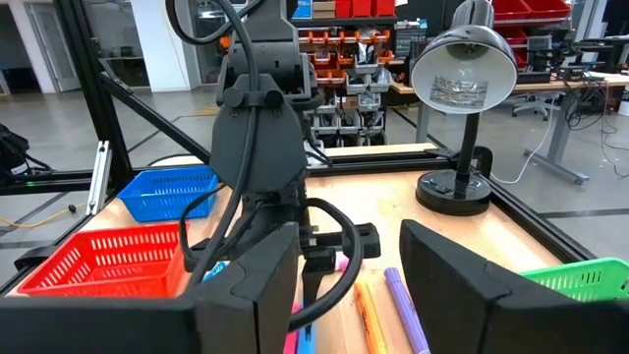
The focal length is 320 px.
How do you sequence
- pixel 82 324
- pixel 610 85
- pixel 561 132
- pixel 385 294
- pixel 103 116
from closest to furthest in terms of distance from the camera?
pixel 82 324
pixel 385 294
pixel 103 116
pixel 610 85
pixel 561 132

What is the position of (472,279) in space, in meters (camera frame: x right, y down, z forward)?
(0.032, 0.021, 0.065)

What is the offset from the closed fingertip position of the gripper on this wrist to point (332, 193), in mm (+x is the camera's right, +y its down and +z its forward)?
(21, 11, 508)

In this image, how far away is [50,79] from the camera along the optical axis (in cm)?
505.6

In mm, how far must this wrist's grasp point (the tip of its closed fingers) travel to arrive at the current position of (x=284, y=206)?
165

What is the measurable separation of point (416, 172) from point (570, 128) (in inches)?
103.69

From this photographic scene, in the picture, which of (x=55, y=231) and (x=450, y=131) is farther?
(x=450, y=131)

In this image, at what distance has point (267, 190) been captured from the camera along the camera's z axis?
0.206 m

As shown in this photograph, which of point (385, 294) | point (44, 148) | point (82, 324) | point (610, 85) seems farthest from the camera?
point (44, 148)

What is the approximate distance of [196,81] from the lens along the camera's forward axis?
5.285m

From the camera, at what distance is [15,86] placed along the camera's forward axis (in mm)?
5009

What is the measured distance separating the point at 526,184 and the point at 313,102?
2.717 meters

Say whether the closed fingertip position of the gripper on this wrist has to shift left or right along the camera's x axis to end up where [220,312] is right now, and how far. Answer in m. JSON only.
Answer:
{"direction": "left", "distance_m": 0.024}

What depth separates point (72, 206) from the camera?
7.580ft

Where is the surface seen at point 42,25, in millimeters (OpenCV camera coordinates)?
(-4217, -2357, 4843)

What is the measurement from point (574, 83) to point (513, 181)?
79.1cm

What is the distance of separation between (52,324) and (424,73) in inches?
19.08

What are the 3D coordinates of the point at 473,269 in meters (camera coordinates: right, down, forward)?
(0.035, 0.020, 0.069)

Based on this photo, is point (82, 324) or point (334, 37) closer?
point (82, 324)

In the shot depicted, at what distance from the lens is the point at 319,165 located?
697 mm

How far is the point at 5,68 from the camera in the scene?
485.7 centimetres

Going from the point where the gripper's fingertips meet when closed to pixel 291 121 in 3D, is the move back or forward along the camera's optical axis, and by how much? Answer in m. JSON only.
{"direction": "forward", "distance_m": 0.097}

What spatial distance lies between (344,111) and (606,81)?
6.003 feet

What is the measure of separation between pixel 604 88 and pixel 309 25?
2.149 m

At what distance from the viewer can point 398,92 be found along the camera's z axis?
7.249 feet

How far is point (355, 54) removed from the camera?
2.112 meters

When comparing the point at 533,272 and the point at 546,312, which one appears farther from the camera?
the point at 533,272
